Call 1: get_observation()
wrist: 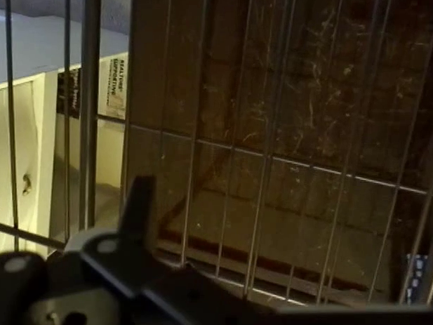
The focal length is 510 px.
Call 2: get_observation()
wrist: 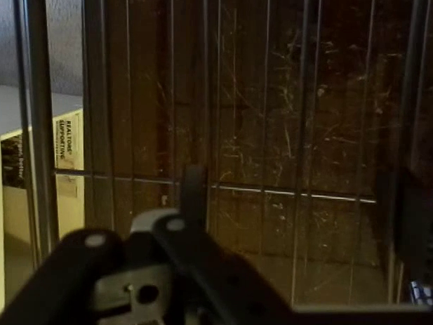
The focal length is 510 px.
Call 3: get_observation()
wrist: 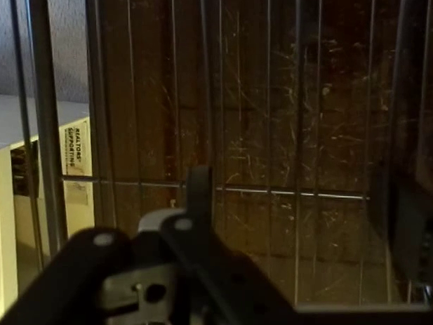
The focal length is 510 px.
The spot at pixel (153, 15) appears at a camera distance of 466 millimeters.
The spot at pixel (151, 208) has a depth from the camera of 525 millimeters.
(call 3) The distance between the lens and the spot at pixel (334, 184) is 476 millimeters.
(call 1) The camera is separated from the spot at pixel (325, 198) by 539 millimeters.
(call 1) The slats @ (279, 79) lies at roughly 502 millimeters from the camera.
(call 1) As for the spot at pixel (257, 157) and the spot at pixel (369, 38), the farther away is the spot at pixel (257, 157).
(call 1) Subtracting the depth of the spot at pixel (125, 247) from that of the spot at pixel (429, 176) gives 378 millimeters.
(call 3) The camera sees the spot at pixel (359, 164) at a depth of 466 millimeters.
